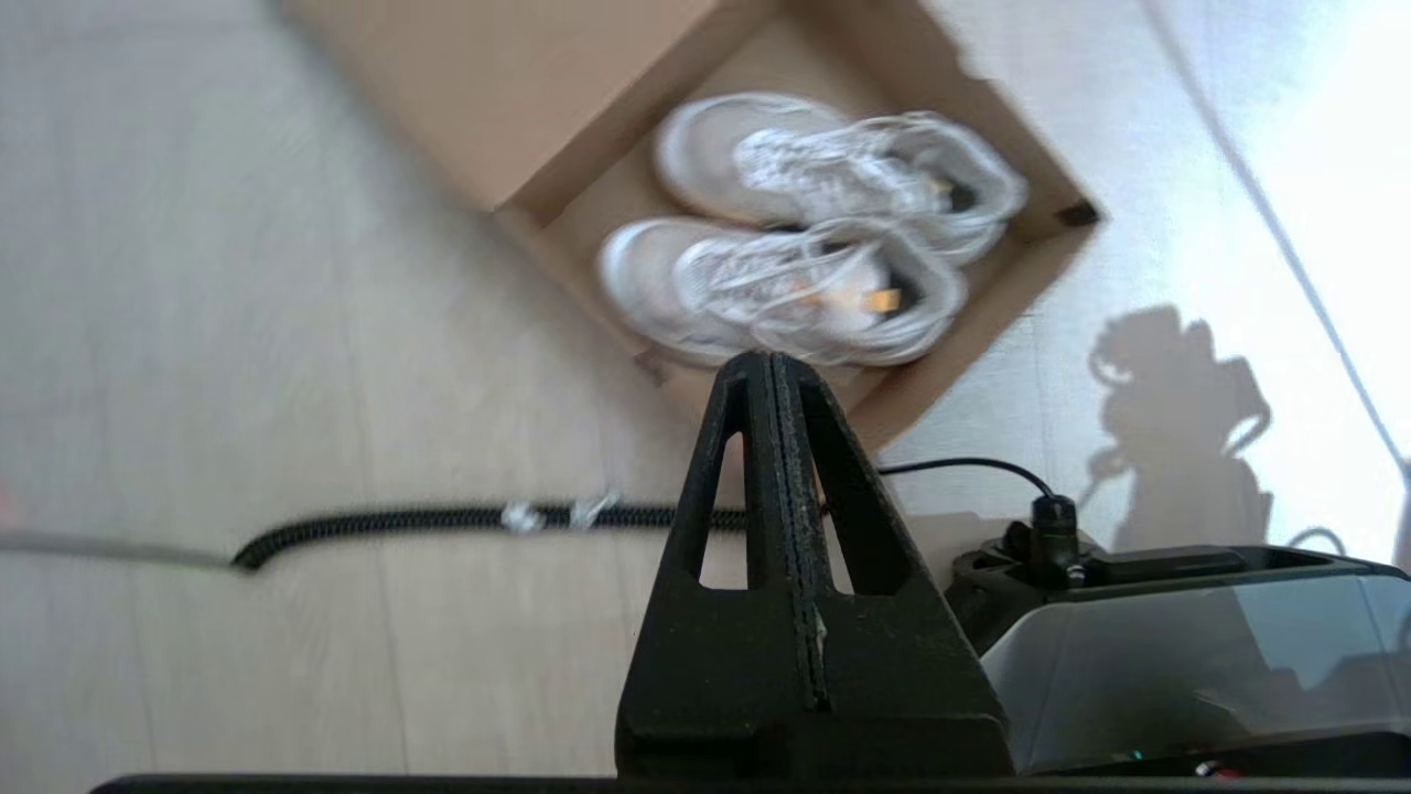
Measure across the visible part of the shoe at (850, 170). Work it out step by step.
Physical size ≈ 30.0 cm
Edges: (659, 133), (1022, 204)
Apparent size = √((1022 − 659)² + (204 − 133)²) = 370 px
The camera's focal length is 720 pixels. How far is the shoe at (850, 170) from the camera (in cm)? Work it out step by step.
Distance = focal length × physical size / apparent size = 720 × 30.0 / 370 = 58.4 cm
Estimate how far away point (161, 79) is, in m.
0.58
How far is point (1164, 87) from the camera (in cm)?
66.7
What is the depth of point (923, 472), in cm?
66.5
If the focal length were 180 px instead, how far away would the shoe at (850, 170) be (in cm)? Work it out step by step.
Distance = focal length × physical size / apparent size = 180 × 30.0 / 370 = 14.6 cm
